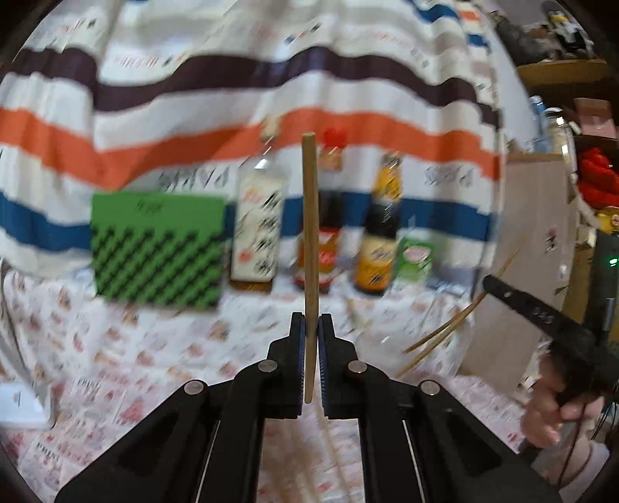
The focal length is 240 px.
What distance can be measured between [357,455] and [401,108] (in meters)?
0.539

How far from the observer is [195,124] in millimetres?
279

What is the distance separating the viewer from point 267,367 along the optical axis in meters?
0.077

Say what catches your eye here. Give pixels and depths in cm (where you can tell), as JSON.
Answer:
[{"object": "wooden chopstick", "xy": [310, 231]}, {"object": "green carton", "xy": [416, 263], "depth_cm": 41.1}, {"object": "dark yellow-labelled bottle", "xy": [381, 231], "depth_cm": 36.6}, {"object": "white bottle", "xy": [257, 224], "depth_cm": 31.1}, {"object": "green perforated holder", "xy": [158, 247], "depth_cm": 22.8}, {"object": "striped curtain", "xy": [231, 96], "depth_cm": 29.1}]

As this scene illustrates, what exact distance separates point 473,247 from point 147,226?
516 millimetres

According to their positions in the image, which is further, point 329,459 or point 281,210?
point 281,210

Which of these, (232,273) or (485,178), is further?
(485,178)

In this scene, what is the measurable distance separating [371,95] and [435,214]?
0.261 meters

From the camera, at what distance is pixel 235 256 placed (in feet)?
1.035

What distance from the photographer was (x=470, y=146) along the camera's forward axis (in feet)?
1.071

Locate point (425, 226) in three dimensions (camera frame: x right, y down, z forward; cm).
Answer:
(24.1, -6.6, 44.4)

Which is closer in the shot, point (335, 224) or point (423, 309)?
point (335, 224)

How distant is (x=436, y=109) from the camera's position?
1.225 feet

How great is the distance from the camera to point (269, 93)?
336 millimetres

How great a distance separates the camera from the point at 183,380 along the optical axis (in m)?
0.298

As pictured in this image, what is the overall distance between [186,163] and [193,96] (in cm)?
11.6

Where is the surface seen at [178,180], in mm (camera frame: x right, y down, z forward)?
(-216, -130, 341)

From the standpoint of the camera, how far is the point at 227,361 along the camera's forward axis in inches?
12.36
